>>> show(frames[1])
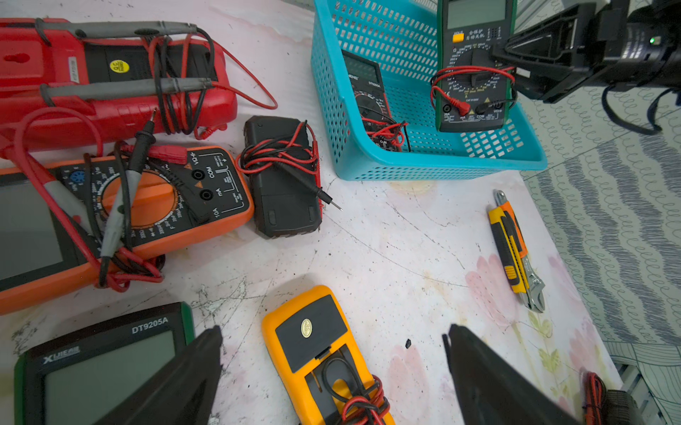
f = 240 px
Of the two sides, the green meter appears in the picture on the left.
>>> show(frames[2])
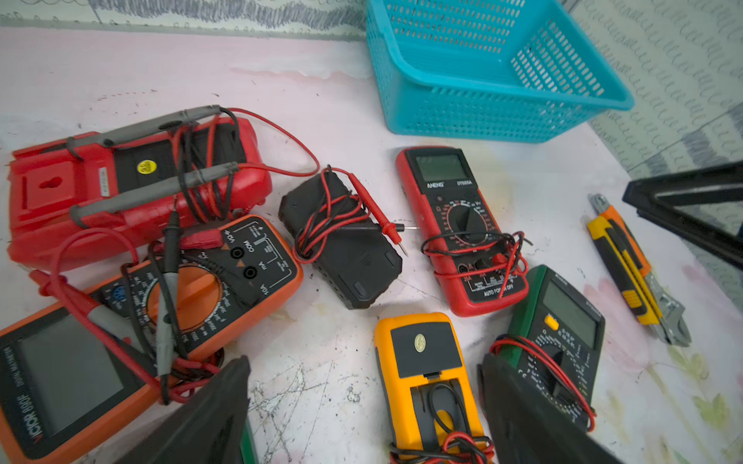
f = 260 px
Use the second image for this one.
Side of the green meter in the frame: right.
